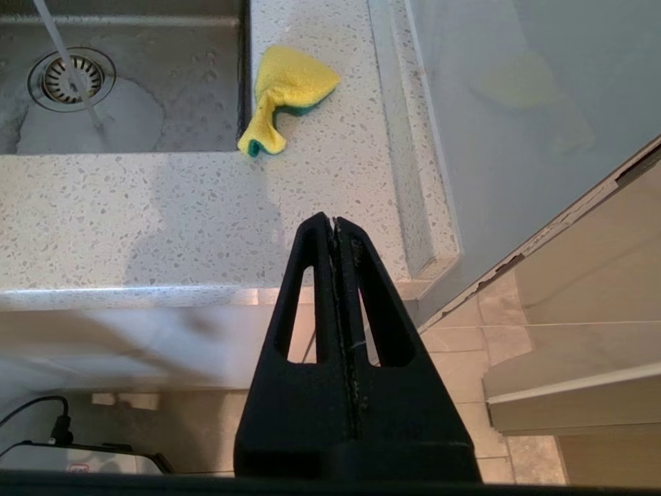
Input: Find the depth of pixel (211, 87).
[1] 40 cm
[2] 59 cm
Output: 2
Input: Find the depth of the sponge @ (288, 86).
[1] 146 cm
[2] 306 cm
[3] 70 cm
[4] 33 cm
Output: 4
Input: Find the depth of pixel (443, 127).
[1] 62 cm
[2] 29 cm
[3] 14 cm
Output: 2
Input: Find the depth of pixel (44, 53).
[1] 58 cm
[2] 29 cm
Output: 1
